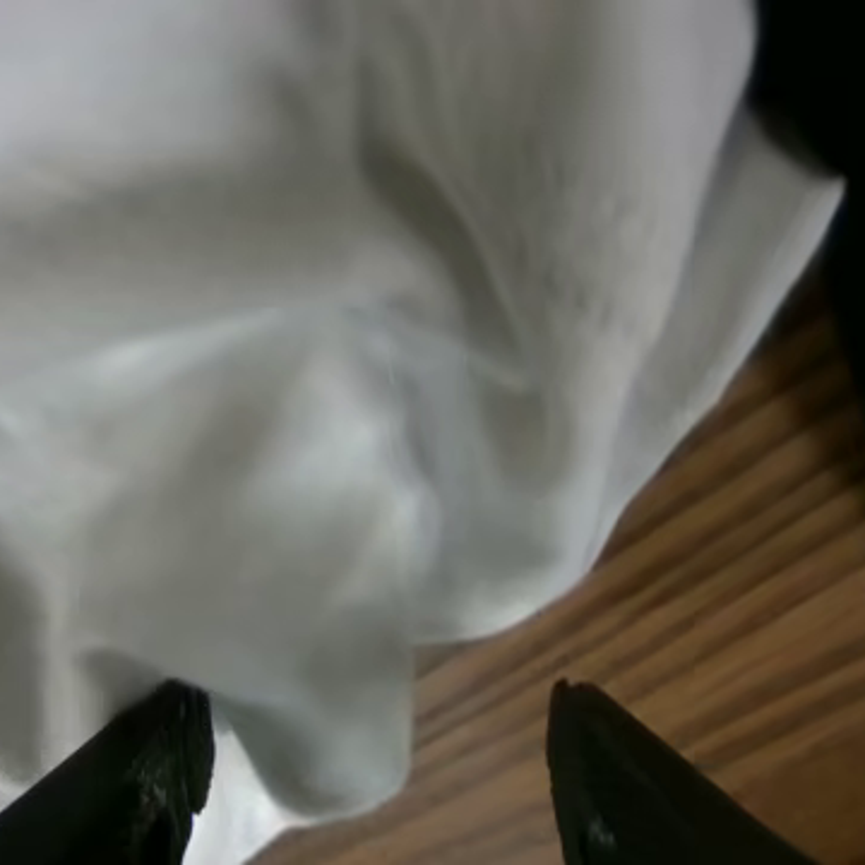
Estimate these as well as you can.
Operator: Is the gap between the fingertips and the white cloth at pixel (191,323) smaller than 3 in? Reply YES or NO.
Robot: YES
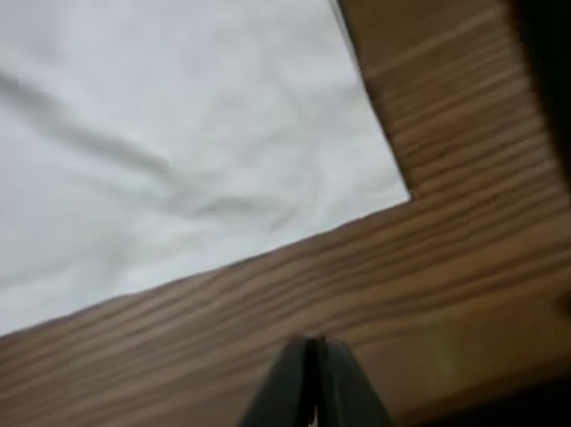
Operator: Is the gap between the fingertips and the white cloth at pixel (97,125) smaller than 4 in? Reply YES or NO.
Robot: NO
